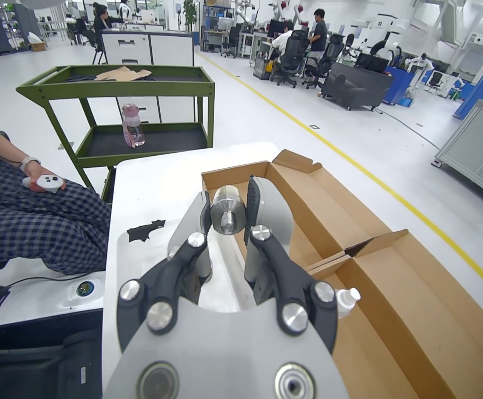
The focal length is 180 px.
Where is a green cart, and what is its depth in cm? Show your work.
Pixel: (103, 147)
Edge pixels: (63, 145), (202, 69)
Size in pixels = √((202 - 63)² + (145 - 69)²) = 158 px
True size ≈ 75.1 cm
Depth = focal length × true size / size in pixels = 180 × 75.1 / 158 = 85.6 cm
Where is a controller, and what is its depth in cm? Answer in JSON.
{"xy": [51, 183], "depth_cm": 53.4}
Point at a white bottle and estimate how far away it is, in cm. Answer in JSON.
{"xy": [348, 298], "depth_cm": 23.2}
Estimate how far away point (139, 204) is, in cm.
48.0
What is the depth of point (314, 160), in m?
1.76
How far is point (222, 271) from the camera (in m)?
0.37
